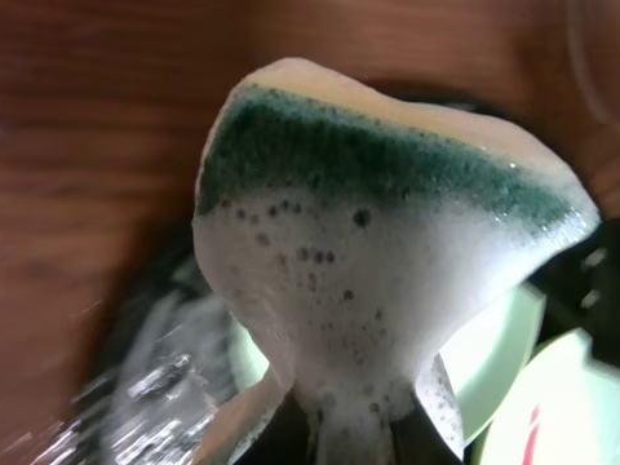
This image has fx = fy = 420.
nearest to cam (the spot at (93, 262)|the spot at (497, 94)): The spot at (93, 262).
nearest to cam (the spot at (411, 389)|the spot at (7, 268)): The spot at (411, 389).
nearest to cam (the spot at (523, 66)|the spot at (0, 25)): The spot at (0, 25).
